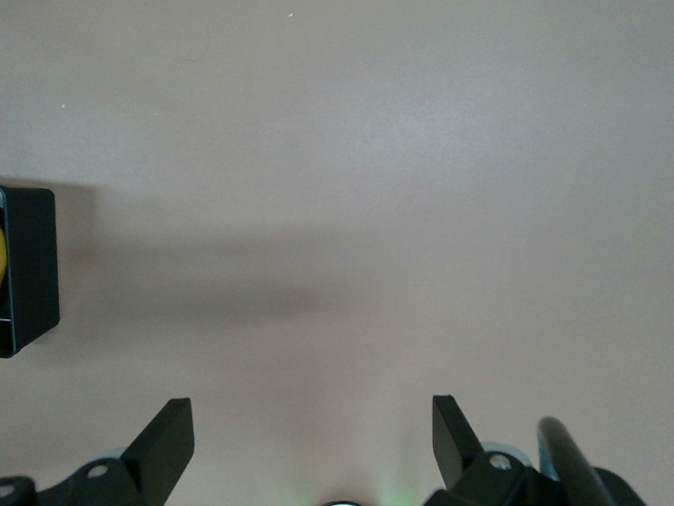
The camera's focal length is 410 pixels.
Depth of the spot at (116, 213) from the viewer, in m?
around 0.629 metres
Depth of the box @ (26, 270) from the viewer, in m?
around 0.563 metres
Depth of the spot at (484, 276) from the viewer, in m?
around 0.622 metres
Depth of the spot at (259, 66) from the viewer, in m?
around 0.577 metres
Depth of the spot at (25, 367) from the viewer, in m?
around 0.689 metres
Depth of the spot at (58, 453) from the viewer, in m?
around 0.720 metres
